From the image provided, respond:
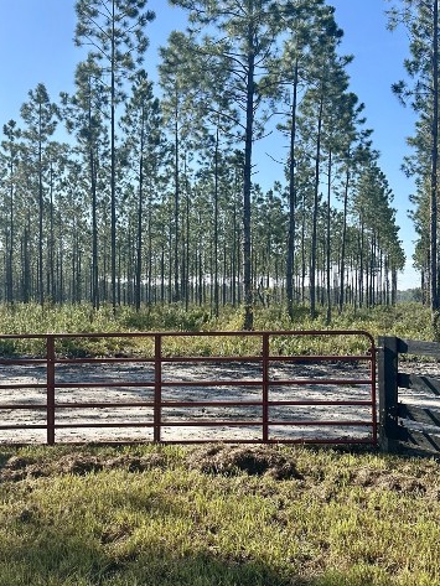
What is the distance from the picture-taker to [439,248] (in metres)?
23.5

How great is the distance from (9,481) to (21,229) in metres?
55.8

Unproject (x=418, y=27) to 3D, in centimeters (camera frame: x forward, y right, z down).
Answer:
(2525, 937, -1262)

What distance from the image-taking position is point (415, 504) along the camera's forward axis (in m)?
5.17

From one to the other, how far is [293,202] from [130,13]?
13225 mm

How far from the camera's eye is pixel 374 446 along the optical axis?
23.6ft

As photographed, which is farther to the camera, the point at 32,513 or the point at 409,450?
the point at 409,450

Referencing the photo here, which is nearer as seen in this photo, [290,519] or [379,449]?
[290,519]

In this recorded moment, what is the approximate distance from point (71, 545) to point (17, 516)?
88cm

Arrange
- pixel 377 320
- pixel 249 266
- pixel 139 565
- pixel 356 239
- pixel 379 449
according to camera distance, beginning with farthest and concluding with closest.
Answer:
pixel 356 239 → pixel 377 320 → pixel 249 266 → pixel 379 449 → pixel 139 565

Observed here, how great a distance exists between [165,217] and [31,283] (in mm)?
36004

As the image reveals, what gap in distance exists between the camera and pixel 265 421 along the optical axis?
6.99m

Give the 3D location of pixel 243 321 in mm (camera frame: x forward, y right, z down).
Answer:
(18899, 835, 1084)

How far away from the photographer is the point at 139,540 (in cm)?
415

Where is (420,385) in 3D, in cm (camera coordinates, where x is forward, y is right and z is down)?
(669, 257, 121)

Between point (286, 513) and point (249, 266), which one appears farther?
point (249, 266)

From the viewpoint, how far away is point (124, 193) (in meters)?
47.8

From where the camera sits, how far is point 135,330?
1945 cm

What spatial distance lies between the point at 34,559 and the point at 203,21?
19.9 metres

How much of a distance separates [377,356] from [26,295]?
40.9 metres

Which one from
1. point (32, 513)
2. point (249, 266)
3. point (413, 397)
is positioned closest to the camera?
point (32, 513)

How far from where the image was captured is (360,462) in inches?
255

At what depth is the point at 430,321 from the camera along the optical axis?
20.8m
